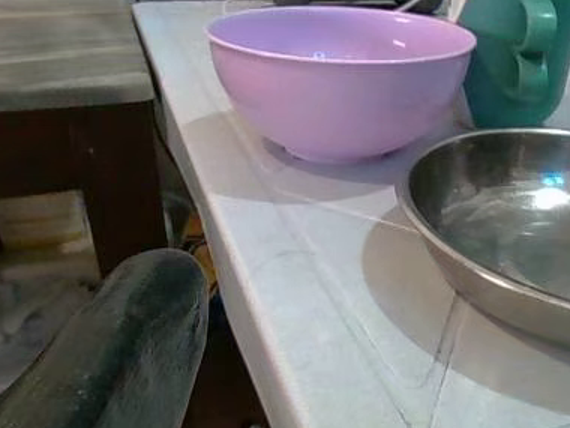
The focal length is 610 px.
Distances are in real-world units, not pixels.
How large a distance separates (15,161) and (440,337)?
0.391 metres

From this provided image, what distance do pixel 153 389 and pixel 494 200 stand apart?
231 millimetres

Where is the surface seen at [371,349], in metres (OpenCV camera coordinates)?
(0.029, 0.045, 0.201)

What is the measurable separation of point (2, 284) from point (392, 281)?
873mm

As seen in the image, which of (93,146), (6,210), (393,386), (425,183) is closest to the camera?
(393,386)

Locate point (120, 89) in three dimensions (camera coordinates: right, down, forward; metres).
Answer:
(-0.118, -0.090, 0.472)

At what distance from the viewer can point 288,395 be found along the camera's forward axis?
187 millimetres

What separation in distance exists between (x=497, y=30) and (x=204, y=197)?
0.182 metres

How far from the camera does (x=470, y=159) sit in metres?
0.281

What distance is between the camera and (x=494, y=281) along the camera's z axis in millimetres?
184

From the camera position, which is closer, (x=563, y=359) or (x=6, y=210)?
(x=563, y=359)

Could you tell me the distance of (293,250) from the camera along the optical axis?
26.0 cm

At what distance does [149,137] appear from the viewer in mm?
502

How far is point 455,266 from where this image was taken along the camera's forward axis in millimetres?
201

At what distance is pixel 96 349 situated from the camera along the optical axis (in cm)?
7.0

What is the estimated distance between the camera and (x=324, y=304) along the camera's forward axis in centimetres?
22.5

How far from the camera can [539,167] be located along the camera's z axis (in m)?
0.285

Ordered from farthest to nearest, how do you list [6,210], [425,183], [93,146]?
1. [6,210]
2. [93,146]
3. [425,183]

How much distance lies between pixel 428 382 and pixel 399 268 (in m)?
0.066

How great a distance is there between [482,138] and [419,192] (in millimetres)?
57

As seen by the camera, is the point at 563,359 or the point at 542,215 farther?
the point at 542,215

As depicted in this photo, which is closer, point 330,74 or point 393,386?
point 393,386

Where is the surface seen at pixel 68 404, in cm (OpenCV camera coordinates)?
(-2.1, 1.9, 6.2)
